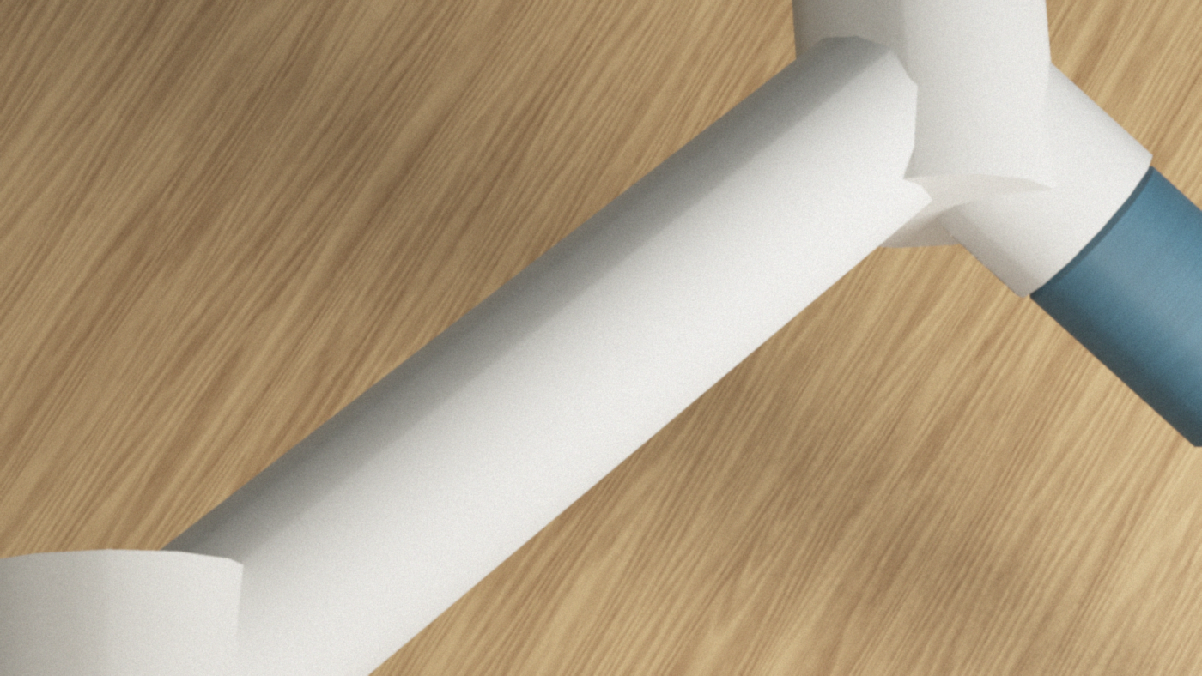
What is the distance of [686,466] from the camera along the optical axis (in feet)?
4.142

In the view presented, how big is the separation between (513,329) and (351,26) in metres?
0.455

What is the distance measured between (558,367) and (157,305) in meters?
0.440

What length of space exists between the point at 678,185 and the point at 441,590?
0.495ft

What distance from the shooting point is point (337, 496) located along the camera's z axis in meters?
0.837

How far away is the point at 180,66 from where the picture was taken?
4.285 ft

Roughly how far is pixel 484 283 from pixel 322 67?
4.59 inches

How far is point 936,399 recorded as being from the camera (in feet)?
4.162

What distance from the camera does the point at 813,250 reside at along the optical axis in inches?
36.77

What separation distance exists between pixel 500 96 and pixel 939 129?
1.228ft

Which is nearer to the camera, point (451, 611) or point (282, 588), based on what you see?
point (282, 588)

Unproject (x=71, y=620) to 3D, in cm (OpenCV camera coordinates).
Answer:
(-13.3, 7.1, 78.4)

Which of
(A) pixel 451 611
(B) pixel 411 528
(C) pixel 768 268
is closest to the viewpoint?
(B) pixel 411 528

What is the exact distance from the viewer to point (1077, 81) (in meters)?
1.302

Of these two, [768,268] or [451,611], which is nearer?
[768,268]

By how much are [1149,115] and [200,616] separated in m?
0.622

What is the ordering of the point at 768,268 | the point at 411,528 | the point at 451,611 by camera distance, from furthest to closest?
the point at 451,611 → the point at 768,268 → the point at 411,528

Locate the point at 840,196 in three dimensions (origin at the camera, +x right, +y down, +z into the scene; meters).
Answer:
(0.072, -0.043, 0.939)

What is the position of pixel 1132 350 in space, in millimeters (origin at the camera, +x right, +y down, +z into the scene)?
(169, 4, 991)

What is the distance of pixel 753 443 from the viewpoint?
126.5cm

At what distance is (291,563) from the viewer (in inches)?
32.40

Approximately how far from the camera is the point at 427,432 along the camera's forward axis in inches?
33.62

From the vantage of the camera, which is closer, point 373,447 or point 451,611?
point 373,447
